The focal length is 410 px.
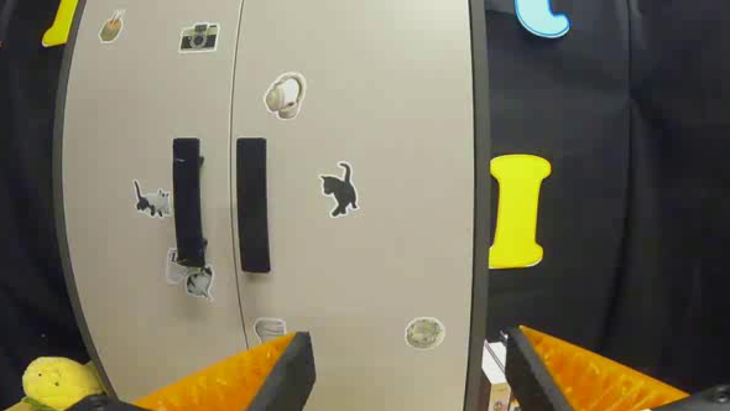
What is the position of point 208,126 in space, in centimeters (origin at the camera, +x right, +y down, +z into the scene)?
(-17.0, -9.1, 39.4)

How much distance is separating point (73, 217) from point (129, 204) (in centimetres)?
11.0

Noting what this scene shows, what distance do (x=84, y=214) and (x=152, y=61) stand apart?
9.30 inches

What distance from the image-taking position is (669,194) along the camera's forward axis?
2.241 ft

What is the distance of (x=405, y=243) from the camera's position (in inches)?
15.69

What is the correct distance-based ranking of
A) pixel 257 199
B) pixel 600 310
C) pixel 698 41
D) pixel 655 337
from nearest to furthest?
pixel 257 199, pixel 698 41, pixel 655 337, pixel 600 310

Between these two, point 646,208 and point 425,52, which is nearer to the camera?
point 425,52

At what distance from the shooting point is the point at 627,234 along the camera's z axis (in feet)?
2.673

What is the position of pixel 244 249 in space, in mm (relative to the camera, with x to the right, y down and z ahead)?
(-120, 51, 378)

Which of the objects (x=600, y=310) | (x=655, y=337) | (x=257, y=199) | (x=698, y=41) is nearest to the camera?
(x=257, y=199)

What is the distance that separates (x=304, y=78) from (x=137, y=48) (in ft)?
0.737

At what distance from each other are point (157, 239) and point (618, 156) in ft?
3.385

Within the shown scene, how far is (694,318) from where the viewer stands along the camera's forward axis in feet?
1.912

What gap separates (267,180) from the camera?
1.307 feet

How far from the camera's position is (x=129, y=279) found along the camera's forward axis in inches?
16.80

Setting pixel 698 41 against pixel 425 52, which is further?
pixel 698 41

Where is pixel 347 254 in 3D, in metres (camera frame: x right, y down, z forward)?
(-0.019, 0.057, 0.404)

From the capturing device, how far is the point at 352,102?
1.255ft

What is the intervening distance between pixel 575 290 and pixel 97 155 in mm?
1122

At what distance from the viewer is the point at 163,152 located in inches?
15.76

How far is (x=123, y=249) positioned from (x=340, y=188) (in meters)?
0.290

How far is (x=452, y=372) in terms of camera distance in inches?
16.38

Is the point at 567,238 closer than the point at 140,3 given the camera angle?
No
